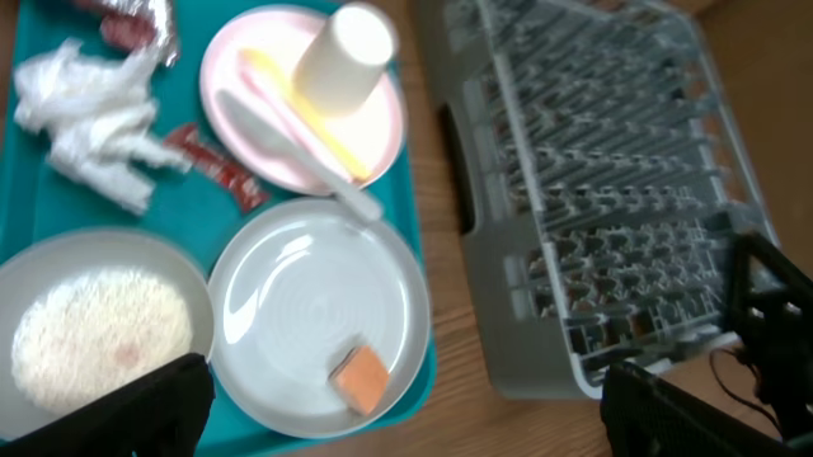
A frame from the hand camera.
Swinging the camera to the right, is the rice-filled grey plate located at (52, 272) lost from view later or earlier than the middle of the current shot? earlier
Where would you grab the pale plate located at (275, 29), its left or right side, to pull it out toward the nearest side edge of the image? left
